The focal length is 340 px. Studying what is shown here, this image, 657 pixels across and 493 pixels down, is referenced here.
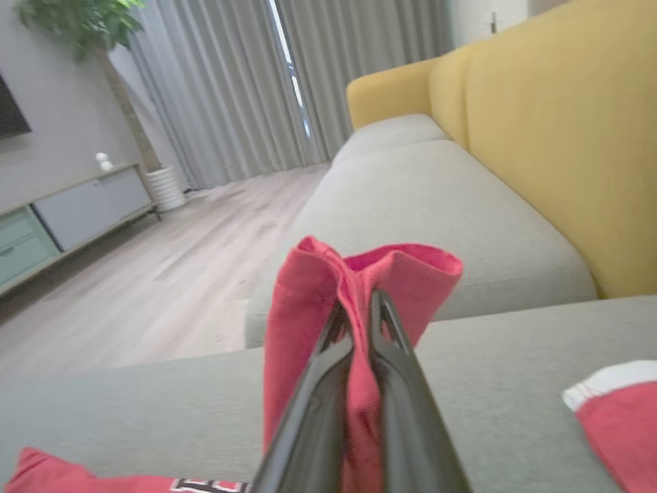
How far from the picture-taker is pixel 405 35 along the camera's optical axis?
3.039m

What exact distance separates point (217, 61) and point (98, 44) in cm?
96.5

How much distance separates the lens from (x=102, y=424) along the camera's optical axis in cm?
33.6

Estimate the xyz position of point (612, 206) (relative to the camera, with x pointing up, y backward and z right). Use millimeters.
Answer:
(56, -418, 382)

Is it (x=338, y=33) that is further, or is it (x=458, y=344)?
(x=338, y=33)

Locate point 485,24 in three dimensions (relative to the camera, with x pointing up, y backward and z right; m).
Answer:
(1.265, -1.907, 0.892)

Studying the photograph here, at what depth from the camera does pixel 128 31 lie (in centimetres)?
282.5

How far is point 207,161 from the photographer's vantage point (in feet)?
12.648

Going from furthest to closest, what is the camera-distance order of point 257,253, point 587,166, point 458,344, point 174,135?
point 174,135
point 257,253
point 587,166
point 458,344

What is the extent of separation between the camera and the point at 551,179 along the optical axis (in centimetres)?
59.2

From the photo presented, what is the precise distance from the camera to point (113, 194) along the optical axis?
2.574 meters

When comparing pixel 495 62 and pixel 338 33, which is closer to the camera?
pixel 495 62

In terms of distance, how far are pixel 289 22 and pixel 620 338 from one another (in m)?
3.620

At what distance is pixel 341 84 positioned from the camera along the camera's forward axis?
3.302 m

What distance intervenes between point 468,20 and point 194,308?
2463mm

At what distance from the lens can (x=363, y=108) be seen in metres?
2.539

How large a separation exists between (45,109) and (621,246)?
3.372 meters
